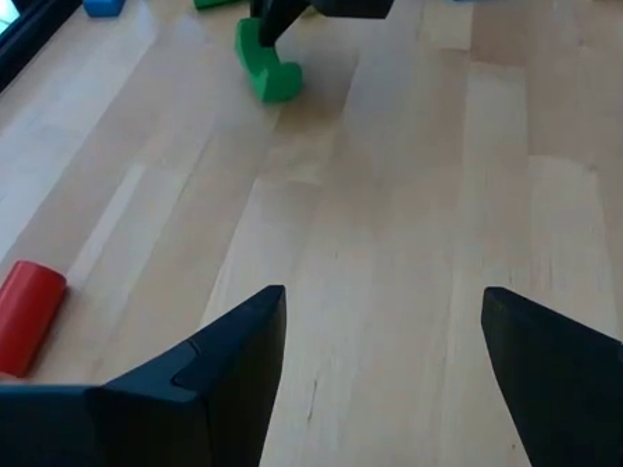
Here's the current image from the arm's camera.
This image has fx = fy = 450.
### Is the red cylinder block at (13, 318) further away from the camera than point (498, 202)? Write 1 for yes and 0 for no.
0

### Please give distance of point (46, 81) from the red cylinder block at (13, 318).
23.6 cm

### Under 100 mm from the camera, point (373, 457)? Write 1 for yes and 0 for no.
0

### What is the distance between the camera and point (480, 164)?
31.1 cm

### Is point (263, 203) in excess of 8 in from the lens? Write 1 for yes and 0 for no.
1

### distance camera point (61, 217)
30.8 cm

